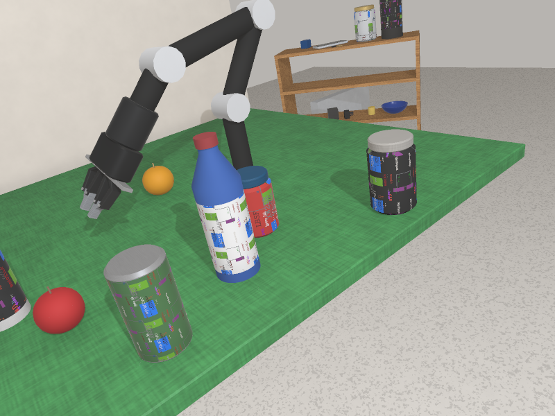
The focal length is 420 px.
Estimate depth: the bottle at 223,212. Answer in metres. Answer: 0.537
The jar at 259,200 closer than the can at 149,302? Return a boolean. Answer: False
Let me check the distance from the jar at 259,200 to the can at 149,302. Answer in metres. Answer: 0.265
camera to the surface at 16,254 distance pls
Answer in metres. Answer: 0.785
